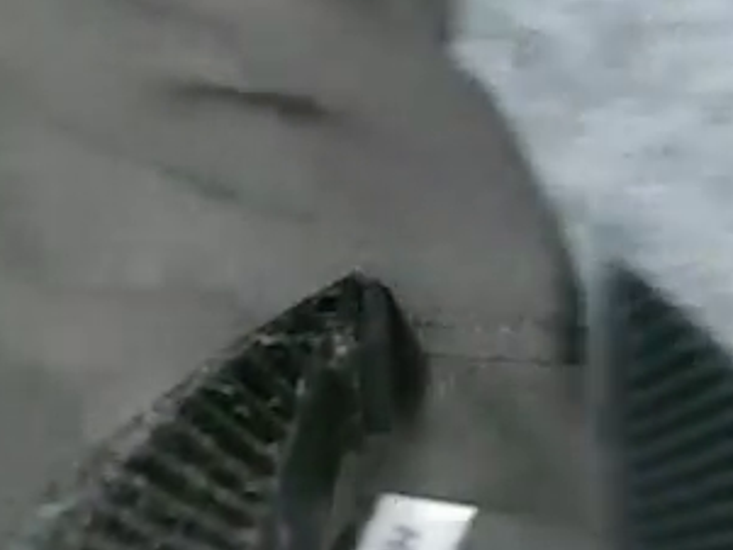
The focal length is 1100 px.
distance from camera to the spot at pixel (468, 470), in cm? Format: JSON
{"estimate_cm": 13.3}

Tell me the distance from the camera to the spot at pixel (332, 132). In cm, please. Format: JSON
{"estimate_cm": 13.4}

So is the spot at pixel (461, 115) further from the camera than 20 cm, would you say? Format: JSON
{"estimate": false}

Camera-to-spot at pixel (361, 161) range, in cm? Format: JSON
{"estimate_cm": 13.4}

